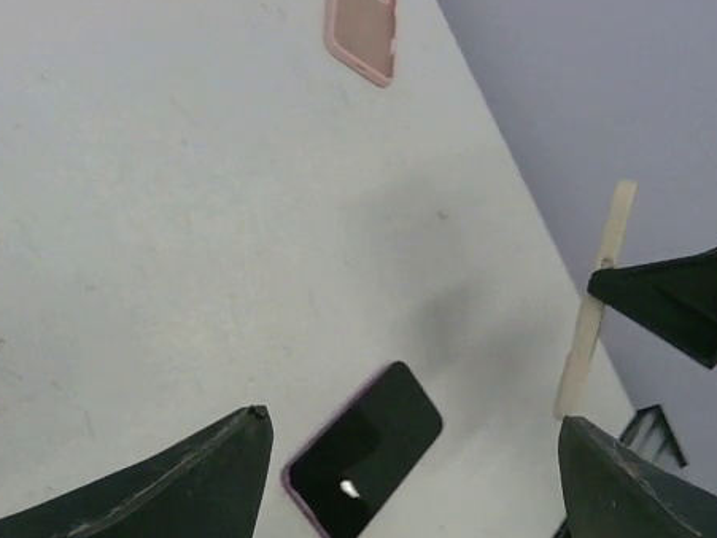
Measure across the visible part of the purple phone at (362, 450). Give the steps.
True size: about 7.1 cm
Endpoints: (333, 420), (398, 486)
Apparent size = sqrt((398 - 333)^2 + (486 - 420)^2) = 93 px
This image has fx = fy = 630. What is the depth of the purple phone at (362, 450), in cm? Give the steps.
Depth = focal length * true size / apparent size = 630 * 7.1 / 93 = 48.1 cm
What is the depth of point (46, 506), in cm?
8.8
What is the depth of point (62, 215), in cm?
35.1
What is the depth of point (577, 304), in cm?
74.8
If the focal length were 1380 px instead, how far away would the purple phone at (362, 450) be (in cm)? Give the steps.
Depth = focal length * true size / apparent size = 1380 * 7.1 / 93 = 105.4 cm
